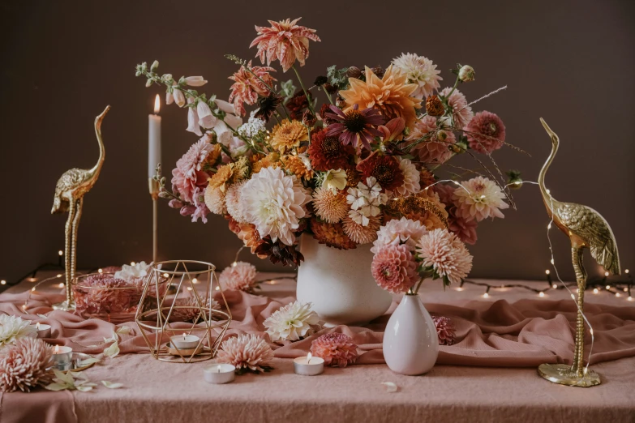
If I'm looking through this camera, how far away is the brass crane figurine at 581,239 in feet? Round it. About 4 feet.
Need depth of the white ceramic vase at 340,284 from the camera. Report lengths in feet. Round it. About 4 feet.
What's the depth of the floral arrangement at 337,158 in this frame in feet? Round it. About 4 feet.
What distance separates the small white bud vase at 410,338 from the camera in feet? Round it. About 4 feet.
what depth is the surface at 332,294 at
Report lengths in feet. Round it. About 4 feet.
how far away is the surface at 85,299 from the camera in this shot
Report lengths in feet. Round it. About 5 feet.
Tell me the distance between the camera and the surface at 371,208. Report lengths in feet. Round it. About 4 feet.
